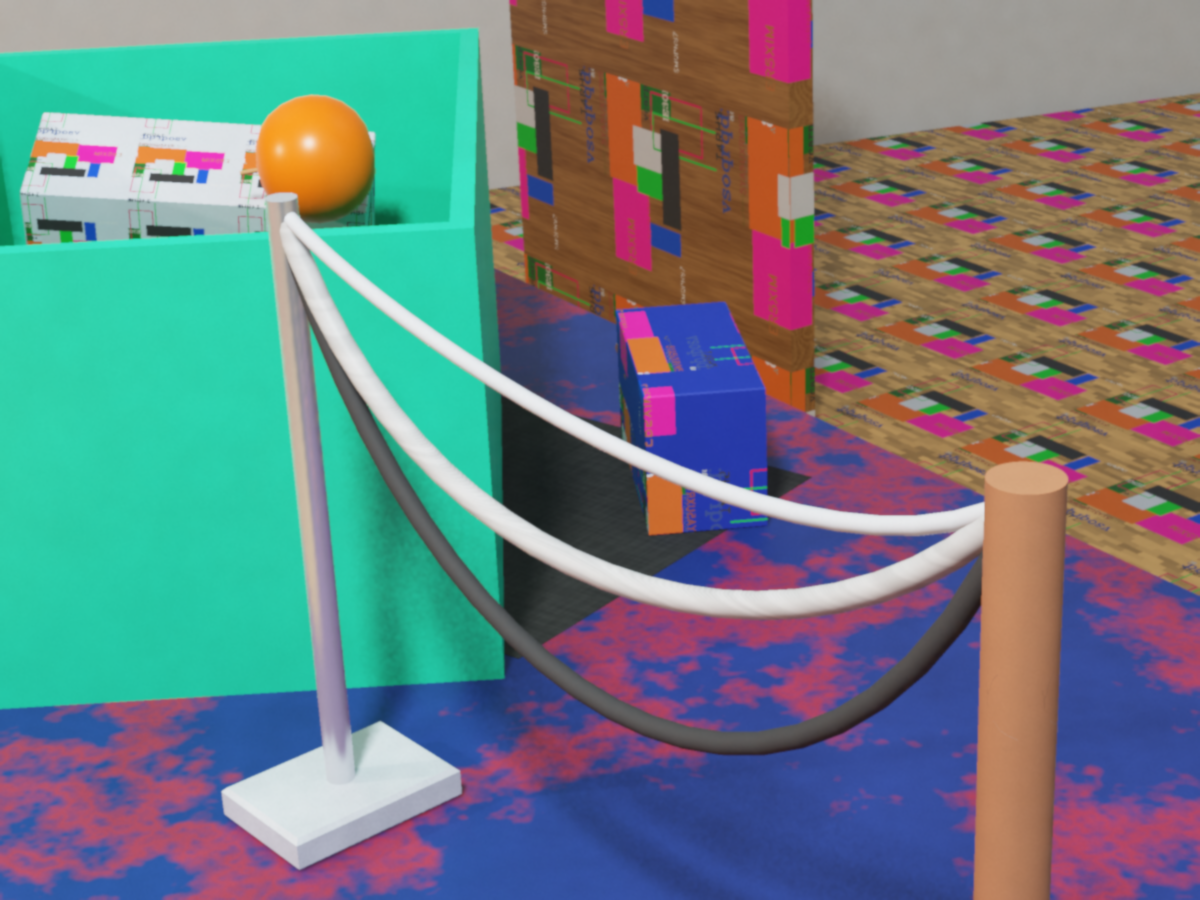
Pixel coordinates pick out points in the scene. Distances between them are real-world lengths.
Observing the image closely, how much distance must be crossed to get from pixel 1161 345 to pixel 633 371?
2487mm

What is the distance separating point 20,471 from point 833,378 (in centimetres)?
253.9

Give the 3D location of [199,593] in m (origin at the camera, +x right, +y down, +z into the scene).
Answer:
(-0.183, 0.066, 1.014)

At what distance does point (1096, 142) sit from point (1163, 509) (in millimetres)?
1827

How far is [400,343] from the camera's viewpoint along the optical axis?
0.971m

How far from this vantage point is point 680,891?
873 mm

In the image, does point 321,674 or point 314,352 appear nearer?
point 321,674

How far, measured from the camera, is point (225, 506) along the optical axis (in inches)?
39.27

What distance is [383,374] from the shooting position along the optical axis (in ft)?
3.203

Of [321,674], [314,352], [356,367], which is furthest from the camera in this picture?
[314,352]

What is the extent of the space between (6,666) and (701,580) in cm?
34.2

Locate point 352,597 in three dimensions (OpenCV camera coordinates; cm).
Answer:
(-11.4, 6.8, 101.8)

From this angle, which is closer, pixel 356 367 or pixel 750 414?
pixel 356 367

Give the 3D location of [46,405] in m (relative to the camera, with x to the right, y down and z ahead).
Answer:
(-0.243, -0.020, 0.975)

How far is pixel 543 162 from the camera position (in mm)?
3595

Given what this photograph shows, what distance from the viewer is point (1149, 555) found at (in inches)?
111.48

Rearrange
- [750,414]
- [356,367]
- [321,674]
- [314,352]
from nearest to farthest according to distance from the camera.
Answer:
1. [356,367]
2. [321,674]
3. [314,352]
4. [750,414]

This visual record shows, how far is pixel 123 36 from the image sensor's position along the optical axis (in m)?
4.144

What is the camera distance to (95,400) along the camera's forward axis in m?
0.975

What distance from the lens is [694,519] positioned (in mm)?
1172

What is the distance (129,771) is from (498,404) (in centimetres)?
37.0

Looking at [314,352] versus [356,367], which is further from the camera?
[314,352]

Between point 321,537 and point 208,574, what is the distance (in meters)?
0.144
